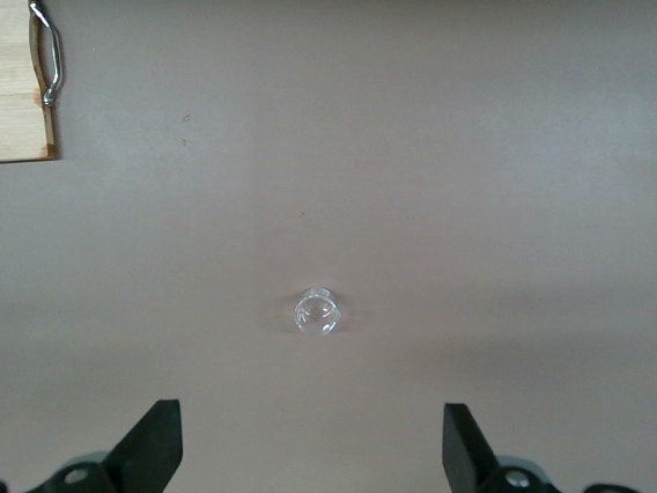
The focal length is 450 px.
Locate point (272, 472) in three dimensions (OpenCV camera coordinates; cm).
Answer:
(-7.4, 30.1, 59.4)

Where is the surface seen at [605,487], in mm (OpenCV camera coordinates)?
(62, 54, 97)

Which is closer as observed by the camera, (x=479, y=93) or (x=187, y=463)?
(x=479, y=93)

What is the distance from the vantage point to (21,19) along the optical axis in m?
0.52

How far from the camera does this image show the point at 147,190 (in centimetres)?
55.7

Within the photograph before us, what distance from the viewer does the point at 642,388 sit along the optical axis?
1.869ft

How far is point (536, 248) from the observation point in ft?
1.82

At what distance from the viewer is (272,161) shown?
0.55 metres

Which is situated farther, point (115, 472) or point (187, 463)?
point (187, 463)

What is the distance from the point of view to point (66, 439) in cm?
59.5

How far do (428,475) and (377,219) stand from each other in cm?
34.9

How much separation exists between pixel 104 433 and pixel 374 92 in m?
0.56

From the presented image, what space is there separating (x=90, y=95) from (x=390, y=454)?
23.15 inches

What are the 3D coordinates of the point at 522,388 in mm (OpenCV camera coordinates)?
(254, 186, 573)

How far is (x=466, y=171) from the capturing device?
54.5 centimetres

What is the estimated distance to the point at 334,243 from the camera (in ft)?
1.83

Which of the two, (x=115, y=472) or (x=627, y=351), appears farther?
(x=627, y=351)

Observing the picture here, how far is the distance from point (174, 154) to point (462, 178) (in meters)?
0.35

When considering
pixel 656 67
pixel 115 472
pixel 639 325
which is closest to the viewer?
pixel 115 472

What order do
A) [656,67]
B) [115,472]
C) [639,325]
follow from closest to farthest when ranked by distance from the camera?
[115,472]
[656,67]
[639,325]

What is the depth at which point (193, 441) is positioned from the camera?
591 mm

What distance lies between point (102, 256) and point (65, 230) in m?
0.05

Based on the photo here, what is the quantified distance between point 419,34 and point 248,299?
0.38 metres
